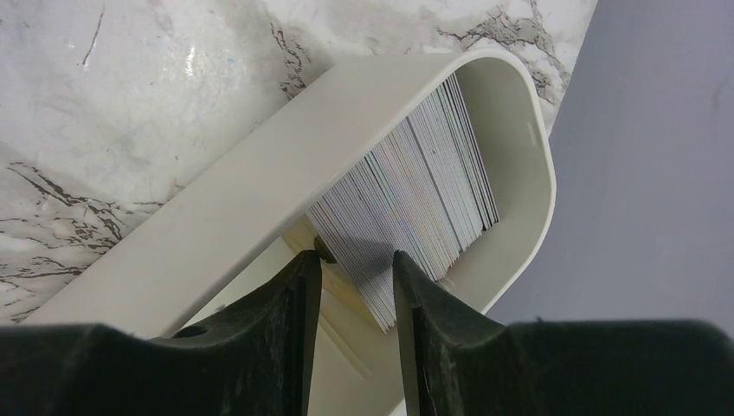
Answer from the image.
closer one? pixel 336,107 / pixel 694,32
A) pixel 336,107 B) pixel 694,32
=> A
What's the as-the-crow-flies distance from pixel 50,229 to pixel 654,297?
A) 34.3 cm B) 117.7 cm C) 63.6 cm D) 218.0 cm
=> A
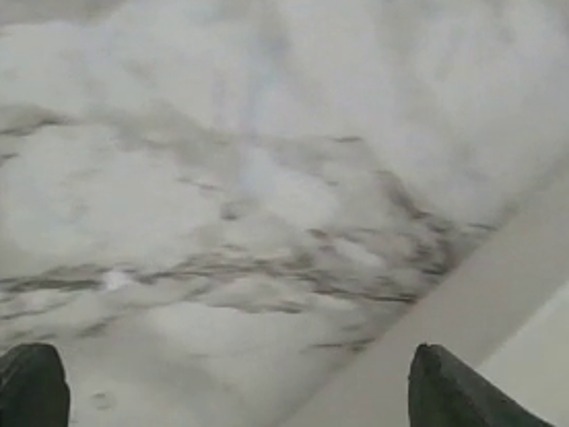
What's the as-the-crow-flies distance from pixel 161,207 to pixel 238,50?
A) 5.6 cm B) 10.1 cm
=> A
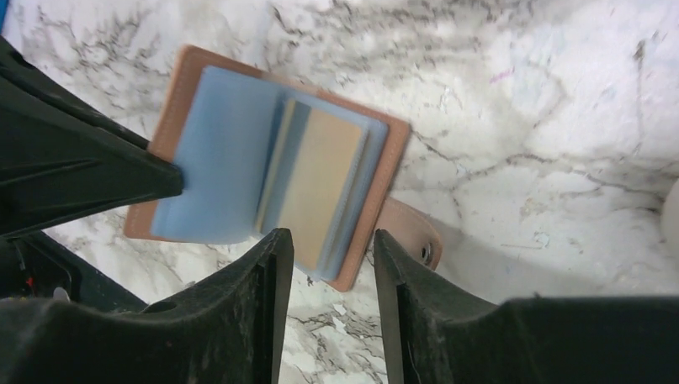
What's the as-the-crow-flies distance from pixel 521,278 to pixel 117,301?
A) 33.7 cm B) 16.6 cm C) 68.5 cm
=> A
